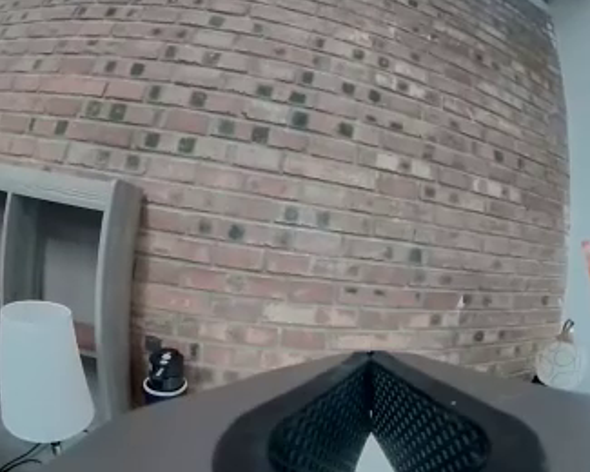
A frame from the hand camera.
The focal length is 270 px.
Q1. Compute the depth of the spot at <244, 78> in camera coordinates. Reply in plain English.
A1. About 63.1 centimeters from the camera.

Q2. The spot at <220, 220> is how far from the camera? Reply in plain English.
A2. 62.8 centimeters, roughly.

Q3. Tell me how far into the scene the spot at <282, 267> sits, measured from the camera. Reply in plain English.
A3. It's 63.8 centimeters away.

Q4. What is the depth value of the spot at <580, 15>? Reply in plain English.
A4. Approximately 57.6 centimeters.

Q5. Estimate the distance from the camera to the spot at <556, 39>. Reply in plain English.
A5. Somewhere near 72.0 centimeters.

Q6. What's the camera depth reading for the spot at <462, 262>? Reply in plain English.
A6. Its depth is about 67.1 centimeters.

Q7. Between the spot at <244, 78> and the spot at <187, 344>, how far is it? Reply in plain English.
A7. Somewhere around 63.5 centimeters.

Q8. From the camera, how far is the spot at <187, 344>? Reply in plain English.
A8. 62.4 centimeters from the camera.

